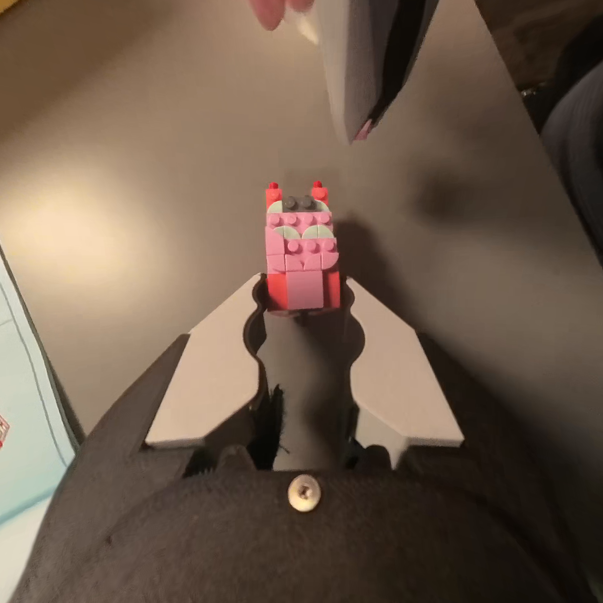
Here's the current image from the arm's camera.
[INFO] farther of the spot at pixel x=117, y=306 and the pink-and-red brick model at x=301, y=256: the spot at pixel x=117, y=306
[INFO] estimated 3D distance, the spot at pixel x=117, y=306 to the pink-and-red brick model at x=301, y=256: 12.1 cm
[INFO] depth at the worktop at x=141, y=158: 18.1 cm
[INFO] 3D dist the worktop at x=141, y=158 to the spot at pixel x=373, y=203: 15.3 cm
